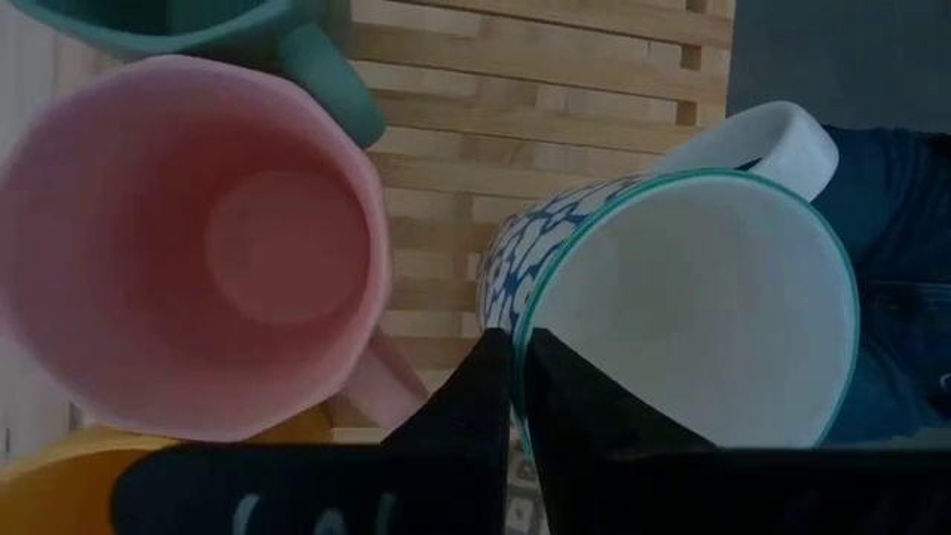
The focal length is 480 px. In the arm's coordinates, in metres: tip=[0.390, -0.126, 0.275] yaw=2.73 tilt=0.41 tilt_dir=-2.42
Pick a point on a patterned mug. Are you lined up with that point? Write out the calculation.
Patterned mug: at (670, 321)
Spot straight below the gripper: (458, 319)
Offset right in the picture ≈ 0.055 m
Offset up in the picture ≈ 0.004 m
Picture right, in the arm's axes = (cos(yaw), sin(yaw)) = (cos(2.73), sin(2.73)) = (-0.916, 0.400)
Picture up, in the arm's axes = (-sin(yaw), cos(yaw)) = (-0.400, -0.916)
Move = offset right × picture right + offset up × picture up = 0.055 × (-0.916, 0.400) + 0.004 × (-0.400, -0.916) = (-0.052, 0.018) m
Target = tip + move = (0.390, -0.126) + (-0.052, 0.018) = (0.338, -0.108) m
Distance to move = √((-0.052)² + 0.018²) = 0.055 m
Lined up (within 0.02 m)? 0.055 ≥ 0.02, so no
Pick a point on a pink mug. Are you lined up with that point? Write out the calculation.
Pink mug: at (195, 244)
Spot straight below the gripper: (458, 319)
Offset right in the picture ≈ -0.105 m
Offset up in the picture ≈ 0.031 m
Picture right, in the arm's axes = (cos(yaw), sin(yaw)) = (cos(2.73), sin(2.73)) = (-0.916, 0.400)
Picture up, in the arm's axes = (-sin(yaw), cos(yaw)) = (-0.400, -0.916)
Move = offset right × picture right + offset up × picture up = -0.105 × (-0.916, 0.400) + 0.031 × (-0.400, -0.916) = (0.084, -0.070) m
Target = tip + move = (0.390, -0.126) + (0.084, -0.070) = (0.474, -0.196) m
Distance to move = √(0.084² + (-0.070)²) = 0.109 m
Lined up (within 0.02 m)? 0.109 ≥ 0.02, so no
